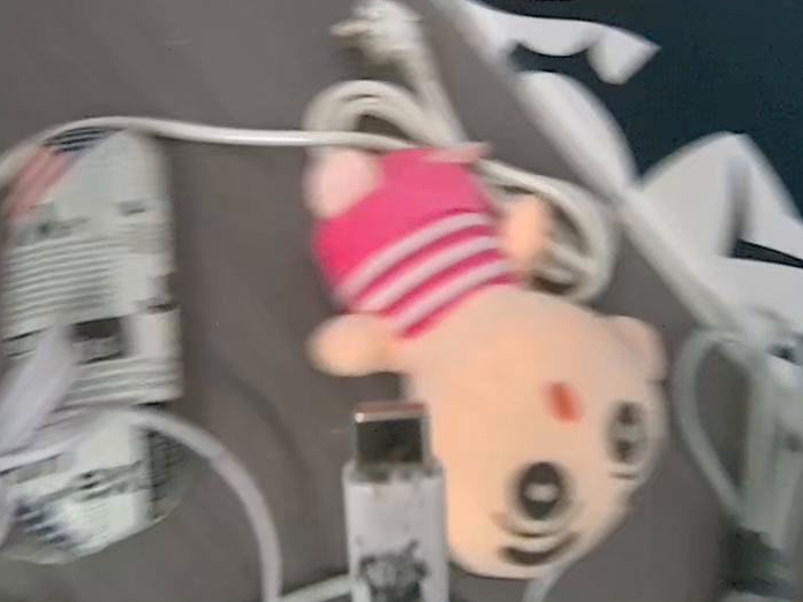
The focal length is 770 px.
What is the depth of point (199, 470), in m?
0.32
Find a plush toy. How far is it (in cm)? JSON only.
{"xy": [394, 249], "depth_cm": 32.2}
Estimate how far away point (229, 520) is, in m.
0.31
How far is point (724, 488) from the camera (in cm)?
39.7
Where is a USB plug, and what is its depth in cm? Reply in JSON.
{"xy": [388, 487], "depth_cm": 7.6}
